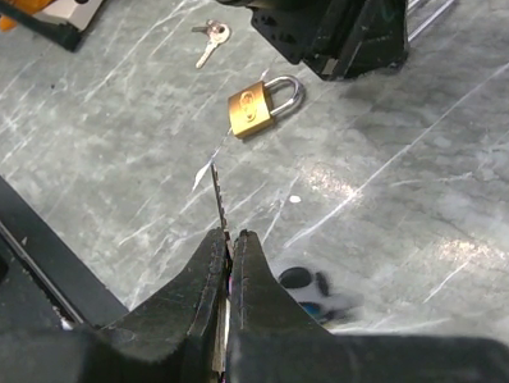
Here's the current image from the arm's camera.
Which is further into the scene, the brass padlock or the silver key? the silver key
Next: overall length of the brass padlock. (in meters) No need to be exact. 0.06 meters
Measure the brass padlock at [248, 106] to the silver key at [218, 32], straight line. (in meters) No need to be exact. 0.10 meters
